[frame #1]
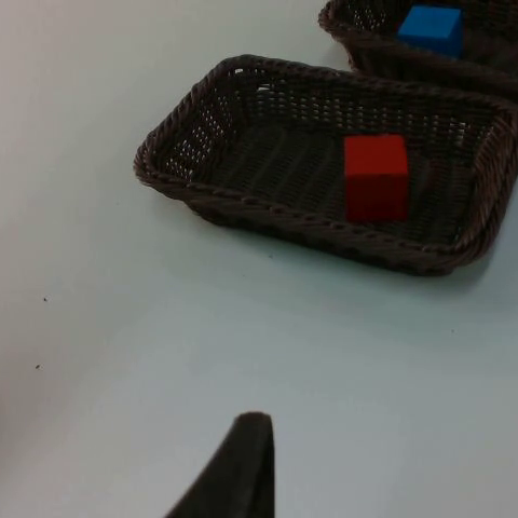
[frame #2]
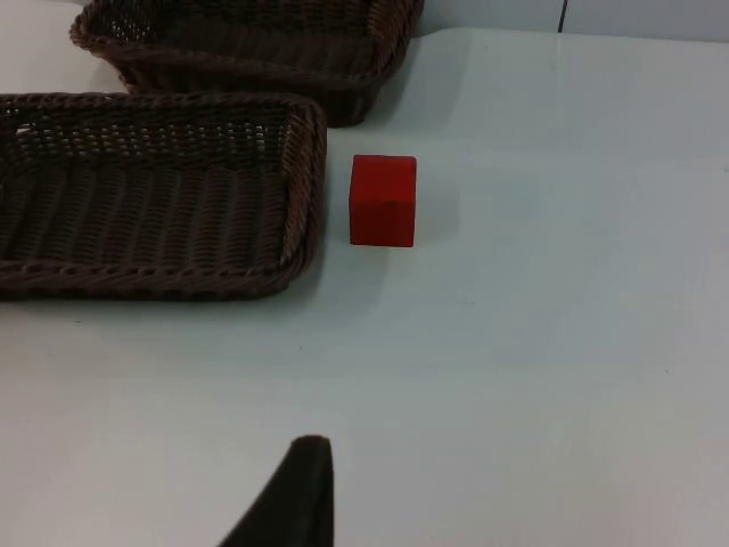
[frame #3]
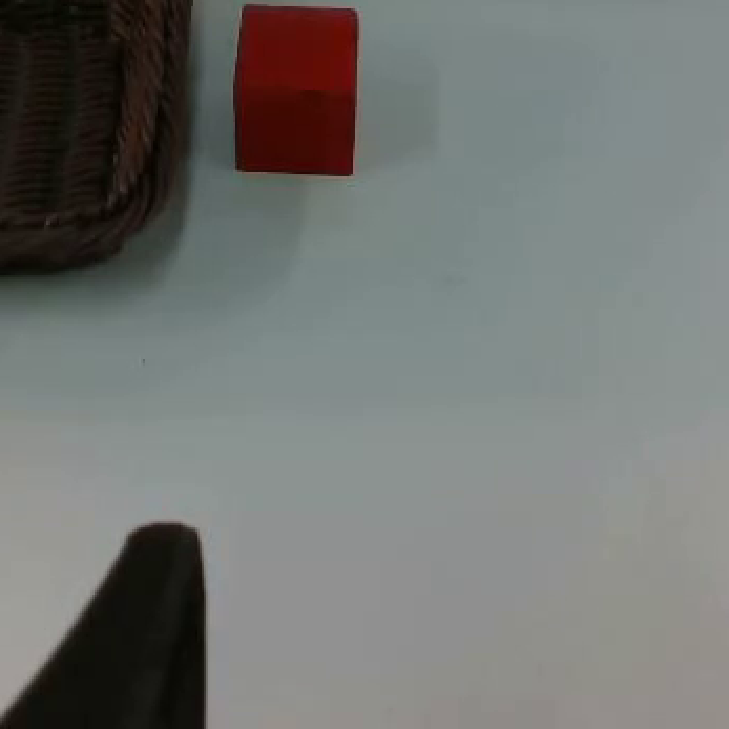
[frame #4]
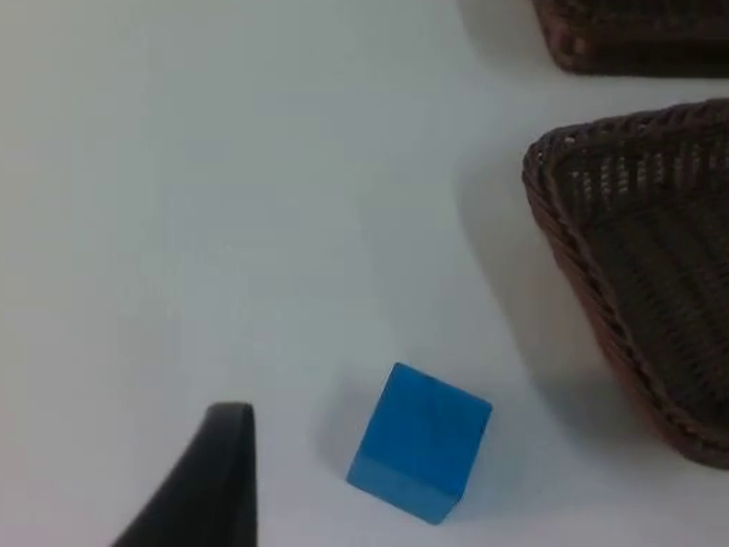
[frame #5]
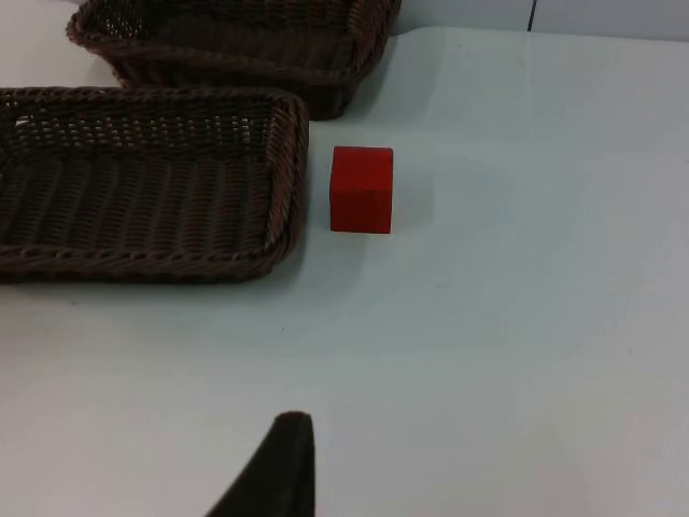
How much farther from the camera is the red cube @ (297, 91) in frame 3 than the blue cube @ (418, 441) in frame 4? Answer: 9.7 cm
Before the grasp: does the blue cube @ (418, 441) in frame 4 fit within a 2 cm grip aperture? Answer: no
